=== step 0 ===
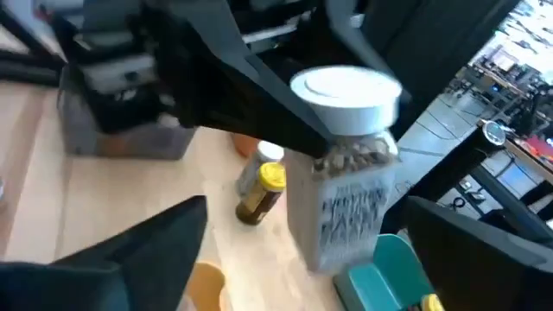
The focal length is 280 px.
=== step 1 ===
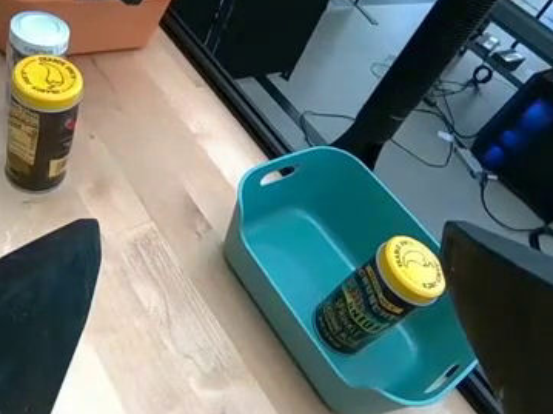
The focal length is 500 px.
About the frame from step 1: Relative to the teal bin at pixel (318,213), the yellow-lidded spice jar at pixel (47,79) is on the left in the image.
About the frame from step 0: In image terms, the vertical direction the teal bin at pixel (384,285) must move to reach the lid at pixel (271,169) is up.
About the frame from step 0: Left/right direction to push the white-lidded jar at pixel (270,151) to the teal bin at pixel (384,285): right.
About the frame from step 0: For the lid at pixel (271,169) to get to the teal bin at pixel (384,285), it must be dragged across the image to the right.
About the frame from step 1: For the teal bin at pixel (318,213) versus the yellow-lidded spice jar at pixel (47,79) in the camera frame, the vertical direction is down.
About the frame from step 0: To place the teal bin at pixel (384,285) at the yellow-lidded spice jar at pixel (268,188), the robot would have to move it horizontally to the left in the image.
